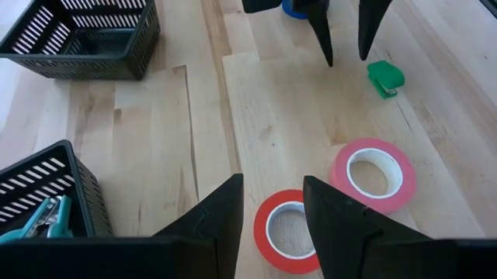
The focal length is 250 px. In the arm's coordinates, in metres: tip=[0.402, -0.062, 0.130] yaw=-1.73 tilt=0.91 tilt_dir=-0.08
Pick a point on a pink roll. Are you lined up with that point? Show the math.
Pink roll: pixel (373, 174)
Where the gripper would land if lowered vertically: (278, 238)
Offset right in the picture ≈ 0.087 m
Offset up in the picture ≈ 0.050 m
Picture right, in the arm's axes = (cos(yaw), sin(yaw)) = (cos(-1.73), sin(-1.73)) = (-0.159, -0.987)
Picture up, in the arm's axes = (-sin(yaw), cos(yaw)) = (0.987, -0.159)
Move = offset right × picture right + offset up × picture up = 0.087 × (-0.159, -0.987) + 0.050 × (0.987, -0.159) = (0.036, -0.094) m
Target = tip + move = (0.402, -0.062) + (0.036, -0.094) = (0.438, -0.156) m
Length of the move = √(0.036² + (-0.094)²) = 0.101 m
Lined up (within 0.02 m)? 0.101 ≥ 0.02, so no
